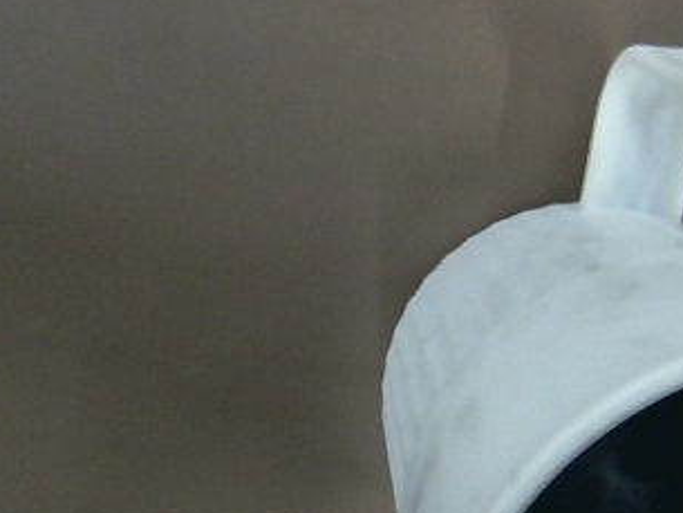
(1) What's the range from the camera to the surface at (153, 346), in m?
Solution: It's roughly 0.199 m from the lens.
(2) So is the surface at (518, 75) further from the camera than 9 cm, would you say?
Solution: Yep.
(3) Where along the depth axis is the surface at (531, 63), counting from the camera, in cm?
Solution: I'd estimate 18.9 cm.
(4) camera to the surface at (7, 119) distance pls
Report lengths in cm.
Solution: Its depth is about 18.8 cm.
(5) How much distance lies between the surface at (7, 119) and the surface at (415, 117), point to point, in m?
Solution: Straight line: 0.075 m.
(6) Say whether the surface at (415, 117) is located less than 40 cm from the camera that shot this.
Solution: Yep.
